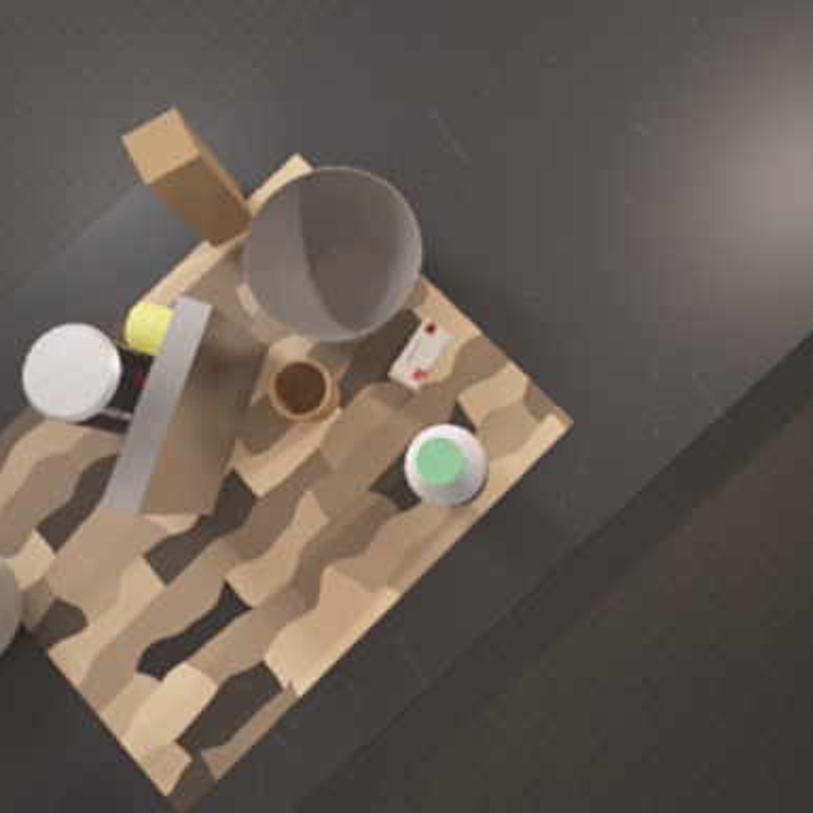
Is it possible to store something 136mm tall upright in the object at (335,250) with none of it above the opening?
No
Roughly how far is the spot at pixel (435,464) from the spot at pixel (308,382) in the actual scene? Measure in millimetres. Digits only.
225
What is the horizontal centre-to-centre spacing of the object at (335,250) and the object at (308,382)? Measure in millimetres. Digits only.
107
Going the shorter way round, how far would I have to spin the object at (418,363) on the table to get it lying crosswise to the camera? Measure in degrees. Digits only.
56
